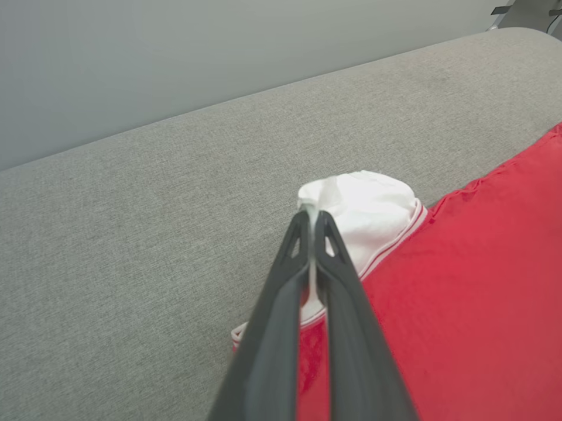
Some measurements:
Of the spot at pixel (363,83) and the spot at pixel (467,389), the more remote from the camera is the spot at pixel (363,83).
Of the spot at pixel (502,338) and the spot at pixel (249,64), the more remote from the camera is the spot at pixel (249,64).
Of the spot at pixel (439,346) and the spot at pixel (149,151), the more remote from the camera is the spot at pixel (149,151).
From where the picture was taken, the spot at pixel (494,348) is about 18.7 cm away.
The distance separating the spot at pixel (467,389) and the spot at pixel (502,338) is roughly 4.6 cm.
